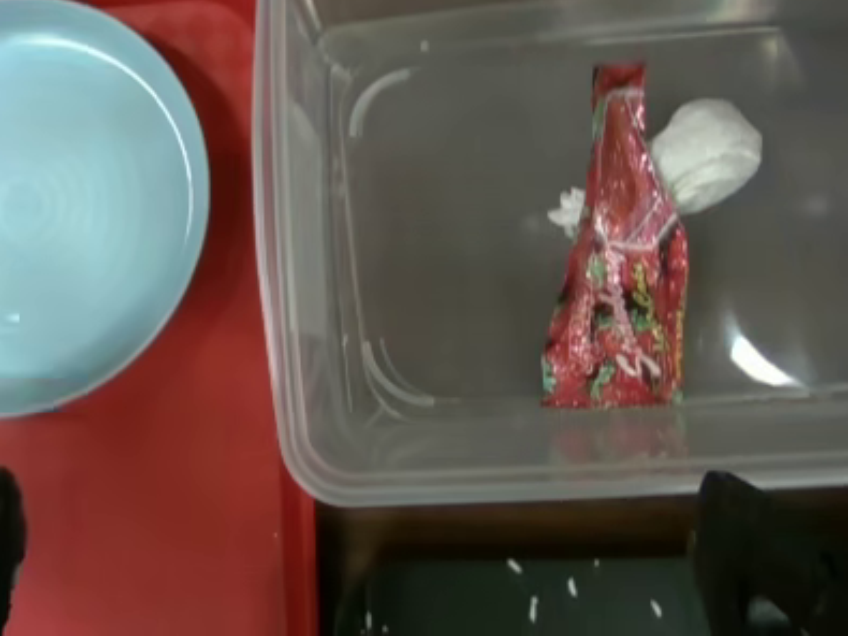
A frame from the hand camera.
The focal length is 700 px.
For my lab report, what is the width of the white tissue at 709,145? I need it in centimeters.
Just about 4.1 centimeters.
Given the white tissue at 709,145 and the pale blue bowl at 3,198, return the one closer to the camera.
The closer one is the white tissue.
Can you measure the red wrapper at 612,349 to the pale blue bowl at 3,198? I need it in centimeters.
Around 27.2 centimeters, point to point.
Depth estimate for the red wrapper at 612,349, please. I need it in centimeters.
The depth is 27.1 centimeters.
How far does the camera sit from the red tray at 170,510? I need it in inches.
The red tray at 170,510 sits about 11.6 inches away.
